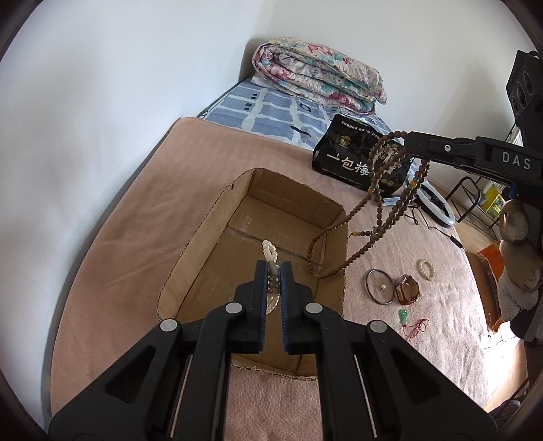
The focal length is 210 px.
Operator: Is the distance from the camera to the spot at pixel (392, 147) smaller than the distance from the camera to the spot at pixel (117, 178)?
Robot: No
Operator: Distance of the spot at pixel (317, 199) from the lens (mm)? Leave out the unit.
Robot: 327
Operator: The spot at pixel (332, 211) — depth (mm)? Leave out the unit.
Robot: 330
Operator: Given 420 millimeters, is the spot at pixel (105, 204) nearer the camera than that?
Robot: Yes
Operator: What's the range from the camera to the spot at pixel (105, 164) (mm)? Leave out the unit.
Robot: 235
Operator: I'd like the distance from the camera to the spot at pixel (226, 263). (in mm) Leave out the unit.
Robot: 264
